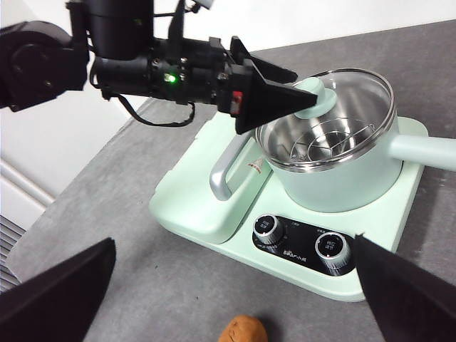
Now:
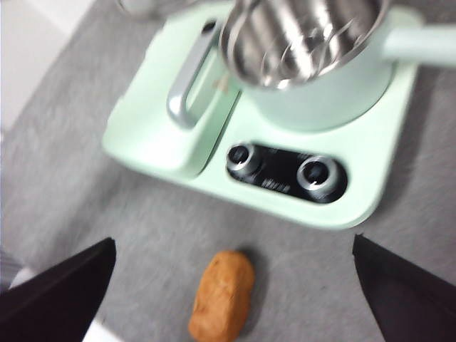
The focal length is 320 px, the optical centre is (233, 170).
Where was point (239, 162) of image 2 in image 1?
[264, 232]
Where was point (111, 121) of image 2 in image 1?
[158, 188]
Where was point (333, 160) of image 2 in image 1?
[345, 236]
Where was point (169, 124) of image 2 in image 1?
[209, 193]
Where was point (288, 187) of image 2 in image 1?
[305, 258]
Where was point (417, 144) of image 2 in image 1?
[424, 232]
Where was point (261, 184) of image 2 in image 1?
[282, 253]
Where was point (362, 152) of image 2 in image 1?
[372, 233]
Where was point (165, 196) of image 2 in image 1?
[194, 260]
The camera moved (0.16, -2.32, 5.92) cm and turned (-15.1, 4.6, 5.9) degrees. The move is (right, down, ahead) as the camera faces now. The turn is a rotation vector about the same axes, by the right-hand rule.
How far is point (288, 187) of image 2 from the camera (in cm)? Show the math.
Match in image 1: (305, 258)
Lens distortion: small
Without the rotation = (305, 258) rotated by (15.1, -4.6, -5.9) degrees = (280, 165)
Disparity in y = 165 − 187 = -22 px
Pixels from centre = 165 − 170 = -5 px
Depth = (focal length × move down − pixels from centre × move ahead) / disparity = (320 × (-2.32) − (-5) × 5.92) / (-22) = (-742.4 − (-29.6)) / (-22) = -712.8 / (-22) = 32.4 cm
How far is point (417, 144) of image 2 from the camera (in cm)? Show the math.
Match in image 1: (424, 232)
Lens distortion: small
Without the rotation = (424, 232) rotated by (15.1, -4.6, -5.9) degrees = (390, 129)
Disparity in x = 390 − 417 = -27 px
Pixels from centre = 390 − 233 = 157 px
Depth = (focal length × move right − pixels from centre × move ahead) / disparity = (320 × 0.16 − 157 × 5.92) / (-27) = (51.2 − 929.44) / (-27) = -878.24 / (-27) = 32.5 cm
